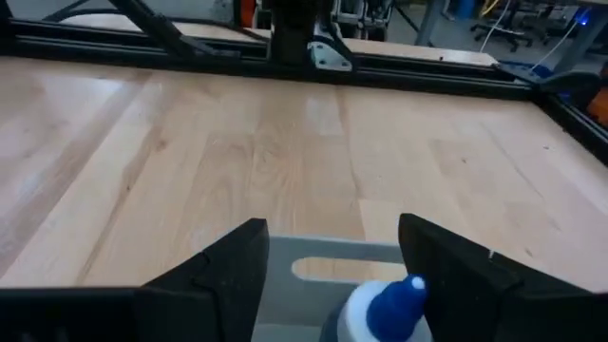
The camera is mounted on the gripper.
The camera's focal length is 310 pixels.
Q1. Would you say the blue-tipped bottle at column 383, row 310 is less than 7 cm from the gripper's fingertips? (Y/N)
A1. Y

